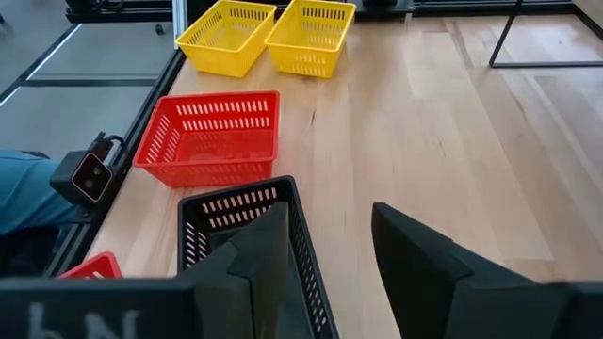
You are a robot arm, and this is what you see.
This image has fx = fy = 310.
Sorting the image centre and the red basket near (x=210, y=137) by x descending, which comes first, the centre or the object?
the centre
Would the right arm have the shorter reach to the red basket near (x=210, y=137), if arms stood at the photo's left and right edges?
no
